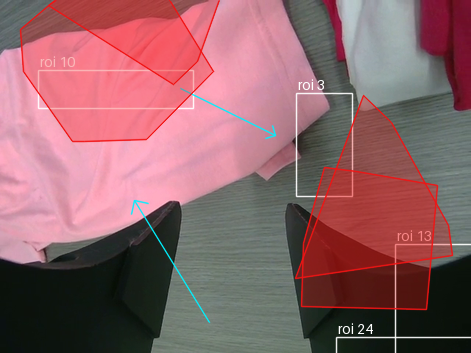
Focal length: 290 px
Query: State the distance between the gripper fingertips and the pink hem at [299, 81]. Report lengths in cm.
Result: 11.7 centimeters.
